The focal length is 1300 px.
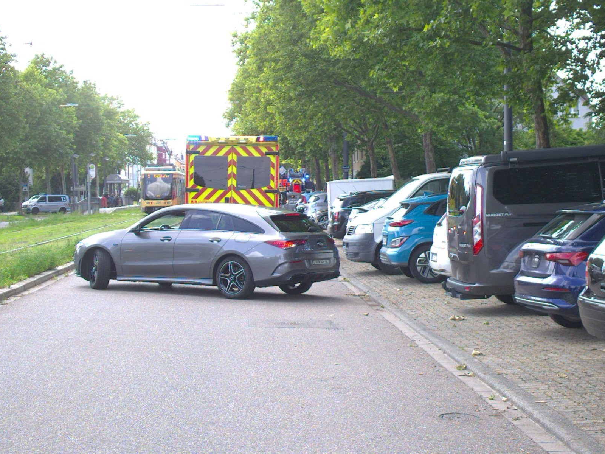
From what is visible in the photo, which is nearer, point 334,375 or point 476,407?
point 476,407

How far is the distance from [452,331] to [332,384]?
457 centimetres

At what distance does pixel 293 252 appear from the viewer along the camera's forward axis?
19.3 m

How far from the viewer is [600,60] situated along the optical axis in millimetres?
41877

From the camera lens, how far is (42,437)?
27.1ft

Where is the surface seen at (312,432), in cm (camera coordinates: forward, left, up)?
(863, -7, -136)

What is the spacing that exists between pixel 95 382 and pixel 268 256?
28.7ft

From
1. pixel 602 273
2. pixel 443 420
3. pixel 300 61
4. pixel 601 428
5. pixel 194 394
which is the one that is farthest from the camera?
pixel 300 61

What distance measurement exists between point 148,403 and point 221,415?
79 centimetres

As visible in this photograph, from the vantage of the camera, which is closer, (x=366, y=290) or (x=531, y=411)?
(x=531, y=411)

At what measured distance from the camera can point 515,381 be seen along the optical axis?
425 inches

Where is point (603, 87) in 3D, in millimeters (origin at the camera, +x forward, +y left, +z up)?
(34172, -7921, 3630)

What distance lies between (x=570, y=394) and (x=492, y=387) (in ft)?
2.96

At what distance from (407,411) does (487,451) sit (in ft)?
4.57

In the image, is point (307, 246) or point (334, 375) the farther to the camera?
point (307, 246)

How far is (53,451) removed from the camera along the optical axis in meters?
7.84

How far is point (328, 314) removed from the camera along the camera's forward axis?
683 inches

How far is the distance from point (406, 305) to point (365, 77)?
4429cm

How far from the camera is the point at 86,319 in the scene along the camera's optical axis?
1581 cm

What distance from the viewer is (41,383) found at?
10.6 meters

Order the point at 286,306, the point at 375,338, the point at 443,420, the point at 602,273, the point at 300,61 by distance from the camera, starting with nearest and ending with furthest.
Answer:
the point at 443,420
the point at 602,273
the point at 375,338
the point at 286,306
the point at 300,61

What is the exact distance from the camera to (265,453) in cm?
781

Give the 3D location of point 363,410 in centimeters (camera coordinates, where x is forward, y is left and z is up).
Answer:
(948, -44, -133)
